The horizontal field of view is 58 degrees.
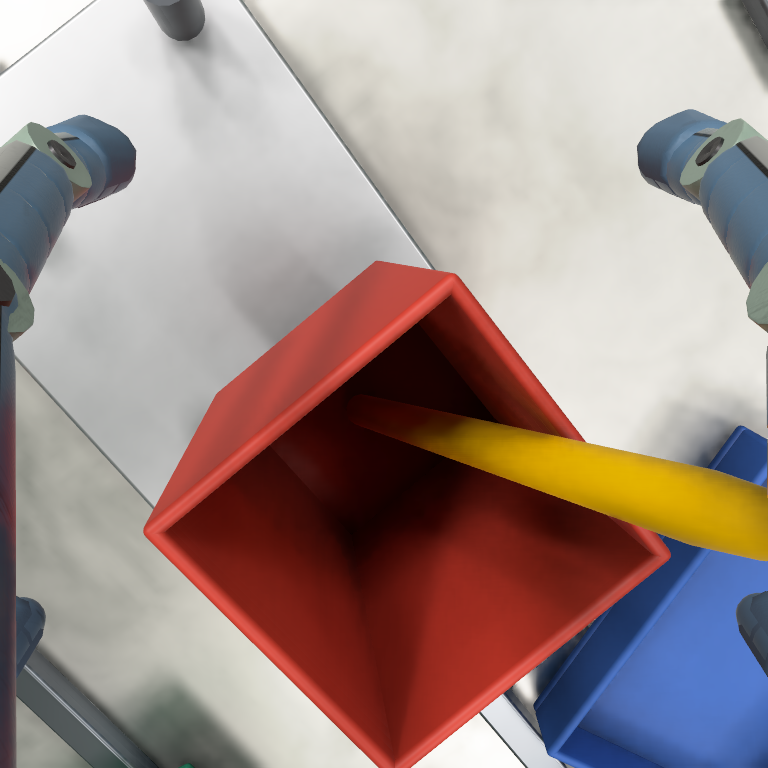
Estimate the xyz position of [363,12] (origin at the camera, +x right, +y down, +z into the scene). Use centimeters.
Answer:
(-0.7, -13.1, 24.5)

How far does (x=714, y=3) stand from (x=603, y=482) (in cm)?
22.5

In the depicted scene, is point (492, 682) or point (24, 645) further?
point (24, 645)

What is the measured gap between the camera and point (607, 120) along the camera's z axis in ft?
0.839

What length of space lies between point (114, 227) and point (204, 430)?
11.3 cm

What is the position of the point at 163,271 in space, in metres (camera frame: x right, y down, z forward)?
(-0.078, -0.040, 0.247)

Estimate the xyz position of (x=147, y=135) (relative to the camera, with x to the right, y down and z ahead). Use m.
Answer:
(-0.081, -0.085, 0.237)

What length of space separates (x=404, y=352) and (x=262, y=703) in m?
0.199

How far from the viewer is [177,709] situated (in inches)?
12.84

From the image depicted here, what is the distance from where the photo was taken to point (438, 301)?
0.114m

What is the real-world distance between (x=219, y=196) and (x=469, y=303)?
15.7 cm

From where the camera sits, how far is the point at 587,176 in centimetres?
26.1

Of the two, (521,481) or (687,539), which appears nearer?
(687,539)

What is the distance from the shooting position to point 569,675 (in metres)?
0.310

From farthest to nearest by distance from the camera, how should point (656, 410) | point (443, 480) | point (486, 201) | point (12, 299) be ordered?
point (656, 410)
point (486, 201)
point (443, 480)
point (12, 299)

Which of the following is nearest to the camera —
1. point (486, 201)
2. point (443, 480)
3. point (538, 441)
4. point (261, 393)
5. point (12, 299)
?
point (12, 299)

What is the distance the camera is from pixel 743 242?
85mm

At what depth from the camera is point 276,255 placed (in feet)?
0.821

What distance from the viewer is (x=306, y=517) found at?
0.201m

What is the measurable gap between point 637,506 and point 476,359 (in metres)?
0.064

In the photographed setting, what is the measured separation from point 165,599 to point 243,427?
213 millimetres

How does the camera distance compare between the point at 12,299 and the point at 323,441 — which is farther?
the point at 323,441

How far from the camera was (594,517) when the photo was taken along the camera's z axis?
0.493 ft
